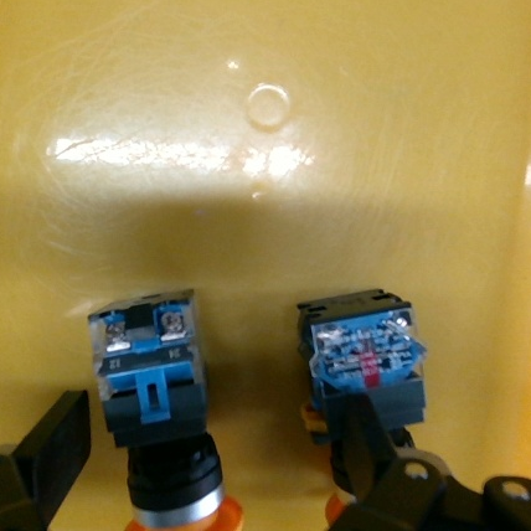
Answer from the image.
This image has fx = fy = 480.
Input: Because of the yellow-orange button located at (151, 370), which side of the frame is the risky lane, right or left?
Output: Left
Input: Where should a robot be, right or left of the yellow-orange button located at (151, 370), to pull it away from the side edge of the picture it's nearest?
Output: Right
